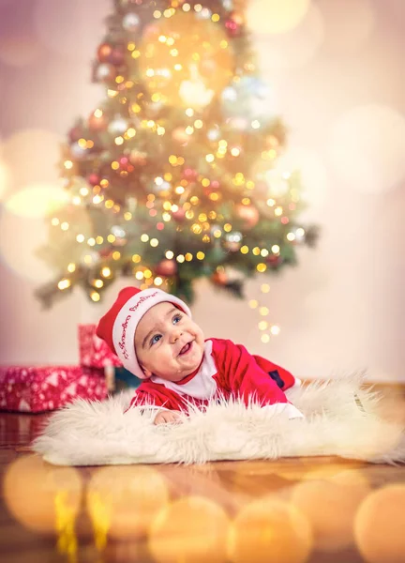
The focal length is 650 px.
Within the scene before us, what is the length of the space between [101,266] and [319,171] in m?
1.29

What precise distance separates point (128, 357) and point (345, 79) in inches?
94.8

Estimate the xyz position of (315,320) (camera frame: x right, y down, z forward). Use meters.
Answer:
(0.58, 0.20, 3.38)

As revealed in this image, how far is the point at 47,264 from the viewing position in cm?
315

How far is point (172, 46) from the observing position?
305 centimetres

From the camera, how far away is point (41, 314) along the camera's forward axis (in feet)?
11.2

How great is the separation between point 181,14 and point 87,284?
52.6 inches

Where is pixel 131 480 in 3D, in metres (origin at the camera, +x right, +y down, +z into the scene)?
(-0.12, 0.34, 1.10)

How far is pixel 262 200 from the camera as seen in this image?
3.06 m

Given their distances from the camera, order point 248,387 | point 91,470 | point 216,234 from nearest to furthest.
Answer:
point 91,470
point 248,387
point 216,234

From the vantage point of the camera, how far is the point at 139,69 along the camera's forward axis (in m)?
3.02

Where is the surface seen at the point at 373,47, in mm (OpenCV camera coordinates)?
(882, -1206, 3369)

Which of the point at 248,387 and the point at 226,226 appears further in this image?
the point at 226,226

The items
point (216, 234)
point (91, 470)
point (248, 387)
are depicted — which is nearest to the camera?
point (91, 470)

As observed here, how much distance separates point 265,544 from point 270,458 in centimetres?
53

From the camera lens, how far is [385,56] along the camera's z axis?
3.35 metres

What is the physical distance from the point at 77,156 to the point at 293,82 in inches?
49.0

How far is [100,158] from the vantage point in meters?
3.01

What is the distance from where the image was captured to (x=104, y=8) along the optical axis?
347 centimetres

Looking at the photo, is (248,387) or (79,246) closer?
(248,387)

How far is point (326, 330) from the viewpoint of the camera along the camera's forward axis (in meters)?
3.38

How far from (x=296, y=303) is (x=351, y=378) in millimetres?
1733

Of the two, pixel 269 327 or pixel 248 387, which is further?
pixel 269 327
